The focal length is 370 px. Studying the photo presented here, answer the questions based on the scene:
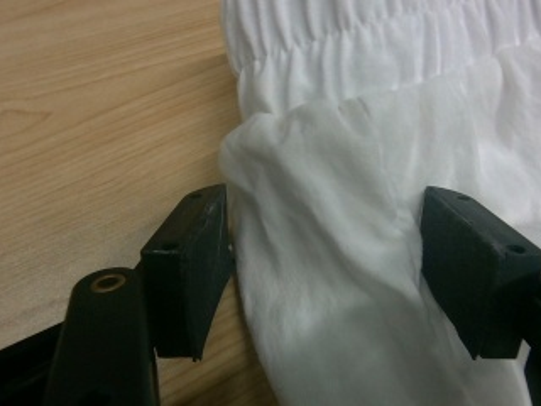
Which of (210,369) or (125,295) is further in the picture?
(210,369)

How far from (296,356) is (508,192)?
0.280 ft

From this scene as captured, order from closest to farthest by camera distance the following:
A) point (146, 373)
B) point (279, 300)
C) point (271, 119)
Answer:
point (146, 373) < point (279, 300) < point (271, 119)

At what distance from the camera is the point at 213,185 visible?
10.0 centimetres

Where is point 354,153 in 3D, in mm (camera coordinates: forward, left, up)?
(105, -24, 14)

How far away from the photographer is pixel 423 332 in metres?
0.085

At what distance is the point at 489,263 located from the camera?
0.229 feet

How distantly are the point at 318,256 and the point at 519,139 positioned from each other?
94 mm

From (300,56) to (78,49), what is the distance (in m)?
0.084

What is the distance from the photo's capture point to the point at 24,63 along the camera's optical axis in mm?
136

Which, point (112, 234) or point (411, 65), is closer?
point (112, 234)

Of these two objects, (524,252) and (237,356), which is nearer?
(524,252)

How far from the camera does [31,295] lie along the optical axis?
10.0 cm

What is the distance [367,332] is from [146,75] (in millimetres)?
116

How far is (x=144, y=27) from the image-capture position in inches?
5.88

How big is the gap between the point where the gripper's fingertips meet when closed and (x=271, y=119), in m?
0.037

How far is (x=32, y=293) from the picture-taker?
3.96 inches

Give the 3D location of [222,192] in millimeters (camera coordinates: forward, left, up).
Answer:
(94, 12, 3)

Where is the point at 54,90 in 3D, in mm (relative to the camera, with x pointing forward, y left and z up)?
(132, 75, 39)

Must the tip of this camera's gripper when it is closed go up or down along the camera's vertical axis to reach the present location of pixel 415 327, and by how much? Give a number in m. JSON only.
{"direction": "down", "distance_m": 0.022}

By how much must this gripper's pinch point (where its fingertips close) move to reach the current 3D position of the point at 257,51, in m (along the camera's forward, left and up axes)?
(0.011, 0.020, 0.059)

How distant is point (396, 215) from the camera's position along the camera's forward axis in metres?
0.098

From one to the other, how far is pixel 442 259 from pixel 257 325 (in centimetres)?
4.6

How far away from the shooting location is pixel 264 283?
0.296ft

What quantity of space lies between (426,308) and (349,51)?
92mm

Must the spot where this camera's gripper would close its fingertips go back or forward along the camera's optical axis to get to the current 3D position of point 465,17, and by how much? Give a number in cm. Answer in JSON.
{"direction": "forward", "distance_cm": 3.8}

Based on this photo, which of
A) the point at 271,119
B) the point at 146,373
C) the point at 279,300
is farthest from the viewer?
the point at 271,119
